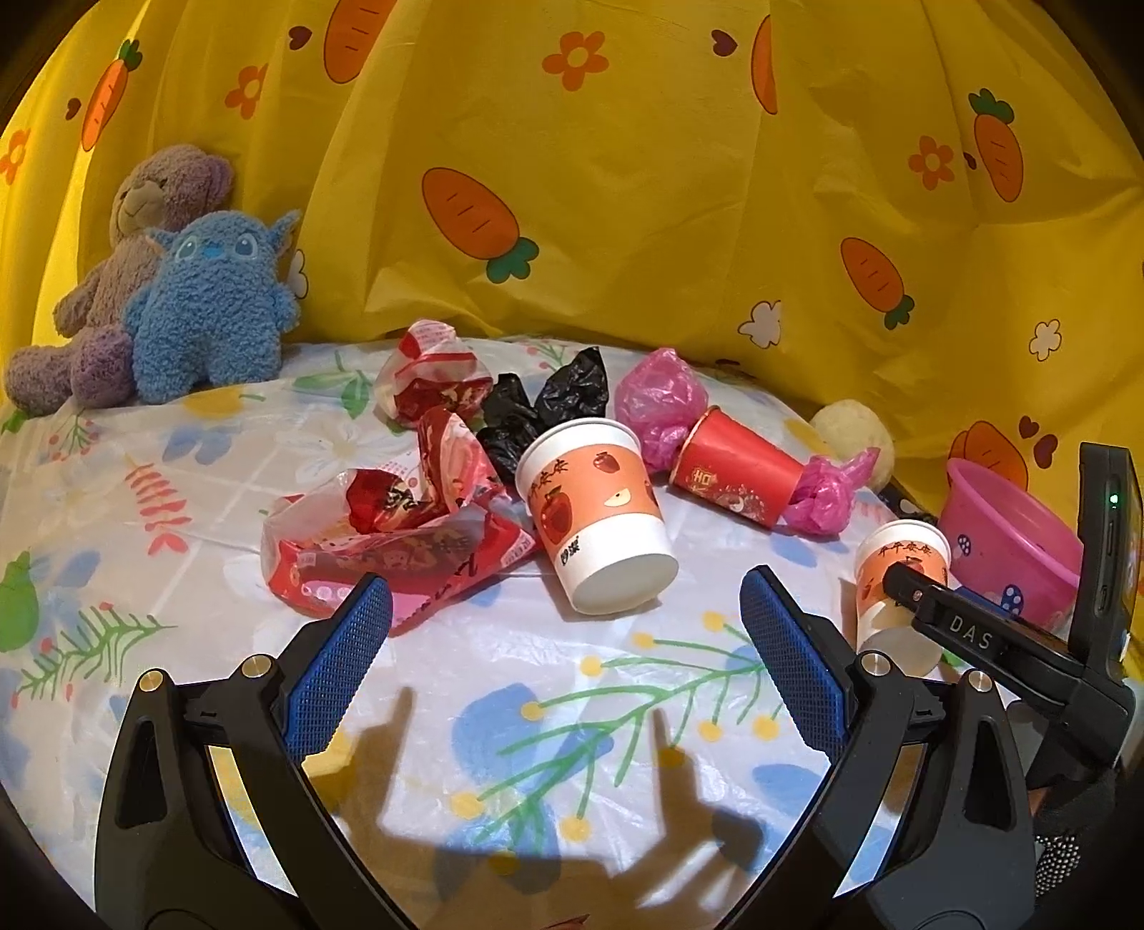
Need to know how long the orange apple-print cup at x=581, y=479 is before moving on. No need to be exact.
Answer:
10 cm
